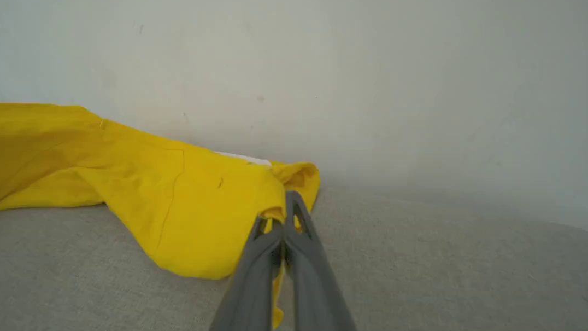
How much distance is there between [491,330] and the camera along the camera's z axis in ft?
0.643

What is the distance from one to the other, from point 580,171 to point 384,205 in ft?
0.780

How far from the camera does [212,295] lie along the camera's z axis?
19.9 cm

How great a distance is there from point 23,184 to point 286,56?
30.0 cm

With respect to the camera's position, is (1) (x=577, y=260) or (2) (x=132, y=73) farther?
(2) (x=132, y=73)

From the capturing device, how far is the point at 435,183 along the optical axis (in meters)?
0.371

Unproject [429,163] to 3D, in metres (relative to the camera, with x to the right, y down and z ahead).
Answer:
(0.174, -0.003, 0.354)

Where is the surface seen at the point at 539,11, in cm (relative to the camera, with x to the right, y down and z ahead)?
(20.8, -13.1, 22.5)

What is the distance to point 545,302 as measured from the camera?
0.709 ft

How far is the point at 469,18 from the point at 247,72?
0.756ft

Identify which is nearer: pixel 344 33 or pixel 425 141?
pixel 344 33

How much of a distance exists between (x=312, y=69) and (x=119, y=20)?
0.811ft

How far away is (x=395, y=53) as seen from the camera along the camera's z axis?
0.275 meters

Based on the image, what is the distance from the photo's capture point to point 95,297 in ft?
0.629

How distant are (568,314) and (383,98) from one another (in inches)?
9.71

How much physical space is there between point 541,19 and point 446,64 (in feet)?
0.260

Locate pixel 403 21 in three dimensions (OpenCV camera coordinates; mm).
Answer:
(103, -135, 254)

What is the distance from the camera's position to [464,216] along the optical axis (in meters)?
0.294

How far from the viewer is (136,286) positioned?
0.660 feet

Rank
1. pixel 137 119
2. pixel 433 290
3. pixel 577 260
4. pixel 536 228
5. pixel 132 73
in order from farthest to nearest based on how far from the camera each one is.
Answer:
pixel 137 119 → pixel 132 73 → pixel 536 228 → pixel 577 260 → pixel 433 290

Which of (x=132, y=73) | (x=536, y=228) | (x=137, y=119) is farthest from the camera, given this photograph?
(x=137, y=119)

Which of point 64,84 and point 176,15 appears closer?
point 176,15

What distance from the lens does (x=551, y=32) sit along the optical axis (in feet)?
0.762
